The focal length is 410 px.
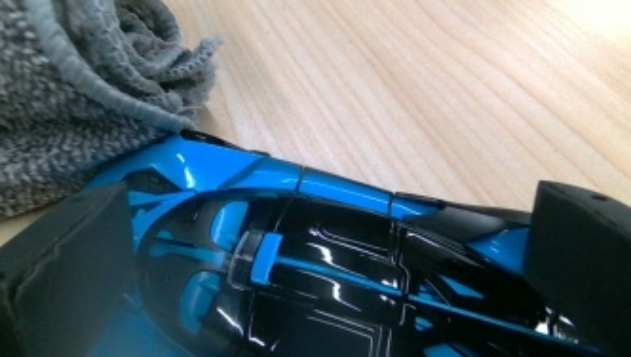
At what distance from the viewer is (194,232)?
99mm

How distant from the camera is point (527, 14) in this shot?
18.7 centimetres

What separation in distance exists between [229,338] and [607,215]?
7.3cm

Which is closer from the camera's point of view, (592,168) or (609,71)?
(592,168)

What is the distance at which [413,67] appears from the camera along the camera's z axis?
0.547 feet

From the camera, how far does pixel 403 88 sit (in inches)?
6.33

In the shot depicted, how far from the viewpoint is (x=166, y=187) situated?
107 mm

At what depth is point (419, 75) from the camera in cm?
16.5

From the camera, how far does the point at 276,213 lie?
0.10 meters

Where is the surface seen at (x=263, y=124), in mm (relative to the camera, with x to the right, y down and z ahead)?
(-19, -20, 148)

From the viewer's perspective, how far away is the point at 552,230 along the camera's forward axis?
8.0 cm

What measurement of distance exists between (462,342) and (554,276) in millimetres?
21

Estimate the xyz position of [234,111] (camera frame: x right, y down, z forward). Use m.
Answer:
(-0.030, -0.025, 0.151)

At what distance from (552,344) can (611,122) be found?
0.370 feet

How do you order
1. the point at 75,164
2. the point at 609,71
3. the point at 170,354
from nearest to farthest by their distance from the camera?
1. the point at 170,354
2. the point at 75,164
3. the point at 609,71

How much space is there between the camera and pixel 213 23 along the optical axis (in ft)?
0.57

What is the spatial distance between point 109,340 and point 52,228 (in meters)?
0.03

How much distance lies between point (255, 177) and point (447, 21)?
12.3cm

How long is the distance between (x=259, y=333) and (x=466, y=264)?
4.8 centimetres

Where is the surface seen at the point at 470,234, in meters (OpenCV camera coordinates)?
(0.036, 0.013, 0.100)

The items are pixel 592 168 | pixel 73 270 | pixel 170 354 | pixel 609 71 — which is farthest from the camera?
pixel 609 71

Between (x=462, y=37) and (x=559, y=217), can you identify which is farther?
(x=462, y=37)

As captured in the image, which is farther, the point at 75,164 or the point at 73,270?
the point at 75,164
